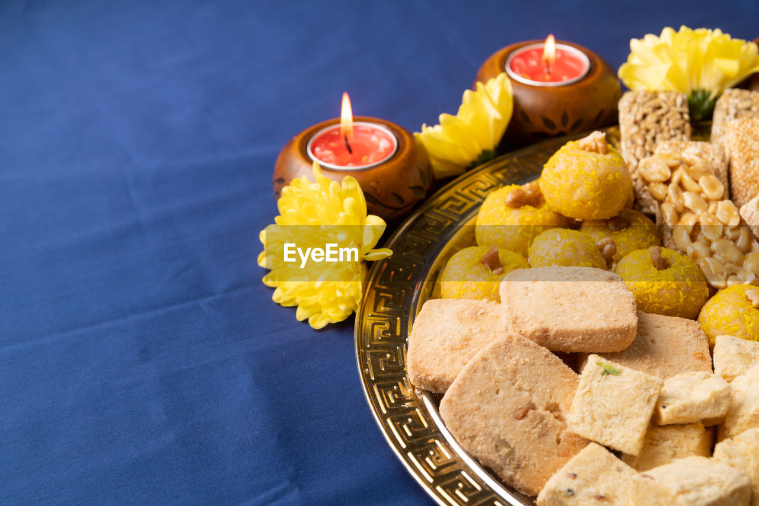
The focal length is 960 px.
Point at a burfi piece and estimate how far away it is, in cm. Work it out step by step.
Position in the image: (514, 412)
Edges: (490, 343), (541, 487)
Size in the image = √((541 - 490)² + (487 - 343)²) = 153 px
Real size ≈ 5.0 cm
Depth = focal length · real size / size in the image = 960 · 5.0 / 153 = 31.4 cm
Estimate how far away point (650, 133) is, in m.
0.412
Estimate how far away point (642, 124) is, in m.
0.415
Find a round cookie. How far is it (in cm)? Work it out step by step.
Position in the image: (514, 218)
Edges: (474, 230), (557, 213)
Size in the image = √((557 - 474)² + (230 - 213)²) = 85 px
Real size ≈ 3.3 cm
Depth = focal length · real size / size in the image = 960 · 3.3 / 85 = 37.3 cm
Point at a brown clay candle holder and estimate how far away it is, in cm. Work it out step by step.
Position in the image: (374, 180)
Edges: (277, 157), (430, 181)
Size in the image = √((430 - 277)² + (181 - 157)²) = 155 px
Real size ≈ 6.5 cm
Depth = focal length · real size / size in the image = 960 · 6.5 / 155 = 40.3 cm
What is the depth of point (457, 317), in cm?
34.7
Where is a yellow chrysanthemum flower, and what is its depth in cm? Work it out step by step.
Position in the image: (319, 231)
Edges: (311, 325), (317, 163)
Size in the image = √((317 - 311)² + (325 - 163)²) = 162 px
Real size ≈ 6.4 cm
Depth = focal length · real size / size in the image = 960 · 6.4 / 162 = 37.9 cm
